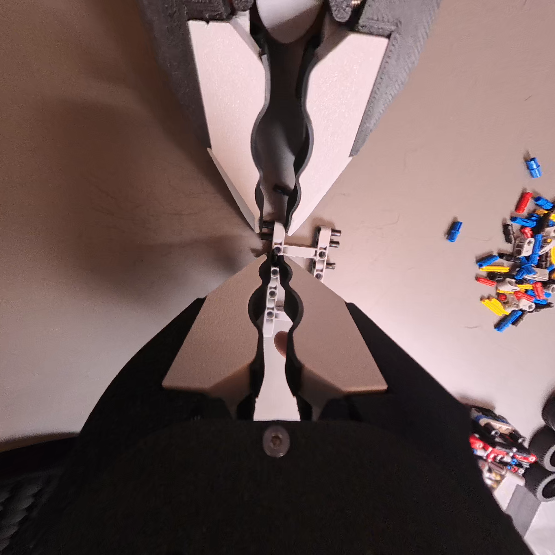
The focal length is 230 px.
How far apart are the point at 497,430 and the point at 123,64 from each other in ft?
1.262

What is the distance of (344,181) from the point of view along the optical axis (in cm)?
16.5

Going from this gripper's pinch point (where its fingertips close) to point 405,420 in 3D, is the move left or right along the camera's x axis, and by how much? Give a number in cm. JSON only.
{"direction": "right", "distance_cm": 3.1}

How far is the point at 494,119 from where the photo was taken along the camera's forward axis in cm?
16.6

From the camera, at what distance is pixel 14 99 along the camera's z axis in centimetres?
13.3

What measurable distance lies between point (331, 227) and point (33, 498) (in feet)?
0.977

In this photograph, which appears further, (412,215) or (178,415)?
(412,215)

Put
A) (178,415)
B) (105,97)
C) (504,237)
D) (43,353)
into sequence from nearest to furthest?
(178,415), (105,97), (43,353), (504,237)

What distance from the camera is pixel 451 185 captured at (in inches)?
6.86

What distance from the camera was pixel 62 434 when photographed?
0.606 ft

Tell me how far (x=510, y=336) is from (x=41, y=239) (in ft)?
1.246

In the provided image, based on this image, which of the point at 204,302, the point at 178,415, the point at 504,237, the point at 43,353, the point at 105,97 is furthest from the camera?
the point at 504,237

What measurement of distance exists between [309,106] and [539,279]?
0.236 meters

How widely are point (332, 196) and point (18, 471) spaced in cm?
30.2

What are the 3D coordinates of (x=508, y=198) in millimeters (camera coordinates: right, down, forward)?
(180, -61, 181)

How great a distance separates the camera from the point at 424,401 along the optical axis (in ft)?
0.199

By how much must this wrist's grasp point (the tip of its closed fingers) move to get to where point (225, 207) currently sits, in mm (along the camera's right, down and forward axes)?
(-36, -34, 7)

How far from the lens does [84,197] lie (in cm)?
14.9

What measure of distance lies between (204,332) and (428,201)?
0.184 m

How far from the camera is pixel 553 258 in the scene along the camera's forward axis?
194mm

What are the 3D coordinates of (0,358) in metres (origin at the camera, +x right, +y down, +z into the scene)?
(-0.197, 0.057, 0.165)

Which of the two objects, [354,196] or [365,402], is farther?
[354,196]

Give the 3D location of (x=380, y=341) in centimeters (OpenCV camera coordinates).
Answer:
(3.4, 2.1, 7.8)

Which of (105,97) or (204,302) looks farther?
(105,97)

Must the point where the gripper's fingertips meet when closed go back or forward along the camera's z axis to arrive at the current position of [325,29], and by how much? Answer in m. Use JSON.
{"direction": "back", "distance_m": 0.065}

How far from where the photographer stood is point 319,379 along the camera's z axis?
0.218 feet

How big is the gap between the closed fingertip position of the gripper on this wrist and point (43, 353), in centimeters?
18.3
